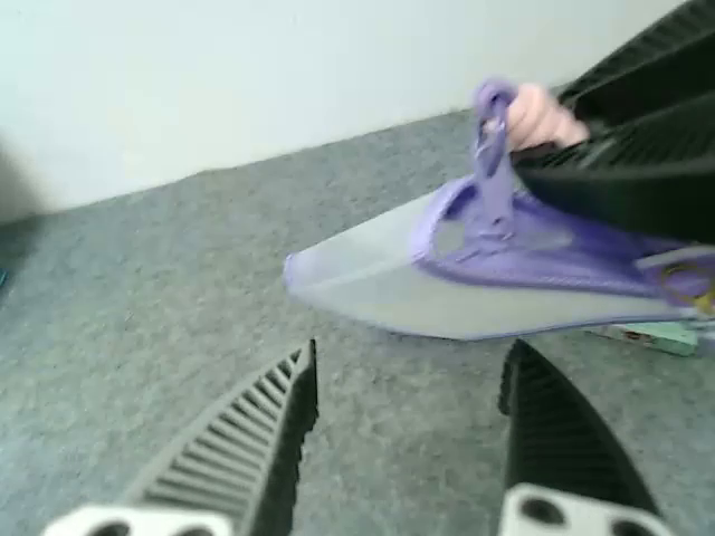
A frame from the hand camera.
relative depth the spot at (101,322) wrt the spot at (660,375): 10 centimetres
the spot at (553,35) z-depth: 51 centimetres
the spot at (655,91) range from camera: 12 centimetres
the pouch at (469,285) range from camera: 14 centimetres
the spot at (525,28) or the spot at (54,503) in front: the spot at (54,503)
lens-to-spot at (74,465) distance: 32 centimetres
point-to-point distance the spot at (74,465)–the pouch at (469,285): 30 centimetres
